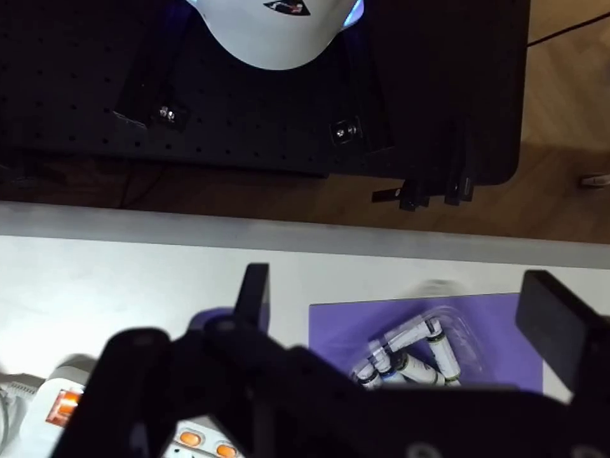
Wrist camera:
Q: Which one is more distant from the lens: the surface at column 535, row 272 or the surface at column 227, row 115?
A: The surface at column 227, row 115
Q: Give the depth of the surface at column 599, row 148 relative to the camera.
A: Around 67.3 inches
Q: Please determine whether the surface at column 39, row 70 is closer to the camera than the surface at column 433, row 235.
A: Yes
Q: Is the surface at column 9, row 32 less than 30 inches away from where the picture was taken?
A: Yes
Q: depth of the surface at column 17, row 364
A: Around 19.2 inches
